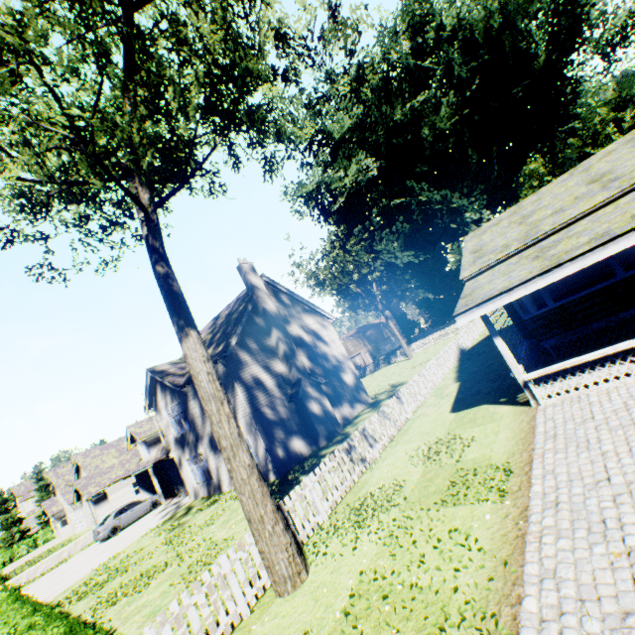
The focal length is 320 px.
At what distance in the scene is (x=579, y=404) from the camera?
27.1 ft

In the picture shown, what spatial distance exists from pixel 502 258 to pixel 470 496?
350 inches

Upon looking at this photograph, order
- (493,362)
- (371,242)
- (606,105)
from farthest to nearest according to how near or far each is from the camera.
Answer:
(606,105) → (371,242) → (493,362)

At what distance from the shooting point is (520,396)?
1071 centimetres

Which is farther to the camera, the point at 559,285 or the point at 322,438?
the point at 559,285

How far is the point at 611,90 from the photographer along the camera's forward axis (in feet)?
161

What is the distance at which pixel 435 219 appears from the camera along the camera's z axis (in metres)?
36.3

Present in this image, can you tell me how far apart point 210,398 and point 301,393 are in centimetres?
1132

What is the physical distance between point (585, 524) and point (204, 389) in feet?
24.6

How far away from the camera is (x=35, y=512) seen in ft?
229

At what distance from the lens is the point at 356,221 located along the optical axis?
39.4 m

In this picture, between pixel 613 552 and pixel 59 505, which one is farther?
pixel 59 505

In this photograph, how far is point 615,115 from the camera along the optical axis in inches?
1984

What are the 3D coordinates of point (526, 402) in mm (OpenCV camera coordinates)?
(6588, 2676, 10016)

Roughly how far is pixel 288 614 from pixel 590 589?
5.14 m

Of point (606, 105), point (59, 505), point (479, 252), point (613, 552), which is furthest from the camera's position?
point (606, 105)

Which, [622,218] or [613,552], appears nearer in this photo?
[613,552]

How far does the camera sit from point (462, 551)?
549cm

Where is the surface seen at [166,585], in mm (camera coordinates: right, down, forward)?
(-4933, 8750, 10352)

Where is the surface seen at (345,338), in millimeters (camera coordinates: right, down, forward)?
(6451, 4867, 72438)

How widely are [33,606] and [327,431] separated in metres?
13.2

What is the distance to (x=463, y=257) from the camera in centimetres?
1524

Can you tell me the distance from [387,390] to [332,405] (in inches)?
242
